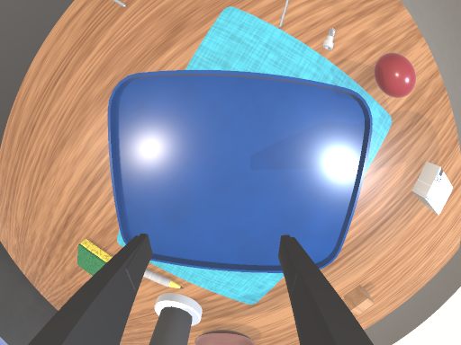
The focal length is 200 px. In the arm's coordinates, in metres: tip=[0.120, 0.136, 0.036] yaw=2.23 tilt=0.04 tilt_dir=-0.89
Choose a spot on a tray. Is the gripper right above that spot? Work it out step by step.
Tray: pixel (236, 165)
Where the gripper would land: (226, 178)
Error right in the picture ≈ 0.011 m
Error up in the picture ≈ 0.016 m
Picture right, in the arm's axes = (cos(yaw), sin(yaw)) = (cos(2.23), sin(2.23)) = (-0.612, 0.790)
Picture up, in the arm's axes = (-sin(yaw), cos(yaw)) = (-0.790, -0.612)
Move = error right * picture right + error up * picture up = 0.011 * (-0.612, 0.790) + 0.016 * (-0.790, -0.612) = (-0.019, -0.001) m
New position = tip + move = (0.120, 0.136) + (-0.019, -0.001) = (0.101, 0.135) m
Length of the move = sqrt((-0.019)^2 + (-0.001)^2) = 0.019 m
Lined up (within 0.02 m)? 0.019 < 0.02, so yes
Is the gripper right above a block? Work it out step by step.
Block: pixel (358, 300)
Where the gripper would land: (226, 178)
Error right in the picture ≈ 0.241 m
Error up in the picture ≈ -0.229 m
Picture right, in the arm's axes = (cos(yaw), sin(yaw)) = (cos(2.23), sin(2.23)) = (-0.612, 0.790)
Picture up, in the arm's axes = (-sin(yaw), cos(yaw)) = (-0.790, -0.612)
Move = error right * picture right + error up * picture up = 0.241 * (-0.612, 0.790) + (-0.229) * (-0.790, -0.612) = (0.033, 0.331) m
New position = tip + move = (0.120, 0.136) + (0.033, 0.331) = (0.153, 0.467) m
Length of the move = sqrt(0.033^2 + 0.331^2) = 0.333 m
Lined up (within 0.02 m)? 0.333 >= 0.02, so no
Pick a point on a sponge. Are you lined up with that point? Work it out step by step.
Sponge: pixel (91, 257)
Where the gripper would land: (226, 178)
Error right in the picture ≈ -0.232 m
Error up in the picture ≈ -0.139 m
Picture right, in the arm's axes = (cos(yaw), sin(yaw)) = (cos(2.23), sin(2.23)) = (-0.612, 0.790)
Picture up, in the arm's axes = (-sin(yaw), cos(yaw)) = (-0.790, -0.612)
Move = error right * picture right + error up * picture up = -0.232 * (-0.612, 0.790) + (-0.139) * (-0.790, -0.612) = (0.252, -0.098) m
New position = tip + move = (0.120, 0.136) + (0.252, -0.098) = (0.372, 0.038) m
Length of the move = sqrt(0.252^2 + (-0.098)^2) = 0.270 m
Lined up (within 0.02 m)? 0.270 >= 0.02, so no
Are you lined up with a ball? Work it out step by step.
Ball: pixel (394, 75)
Where the gripper would land: (226, 178)
Error right in the picture ≈ 0.184 m
Error up in the picture ≈ 0.132 m
Picture right, in the arm's axes = (cos(yaw), sin(yaw)) = (cos(2.23), sin(2.23)) = (-0.612, 0.790)
Picture up, in the arm's axes = (-sin(yaw), cos(yaw)) = (-0.790, -0.612)
Move = error right * picture right + error up * picture up = 0.184 * (-0.612, 0.790) + 0.132 * (-0.790, -0.612) = (-0.217, 0.065) m
New position = tip + move = (0.120, 0.136) + (-0.217, 0.065) = (-0.097, 0.201) m
Length of the move = sqrt((-0.217)^2 + 0.065^2) = 0.227 m
Lined up (within 0.02 m)? 0.227 >= 0.02, so no
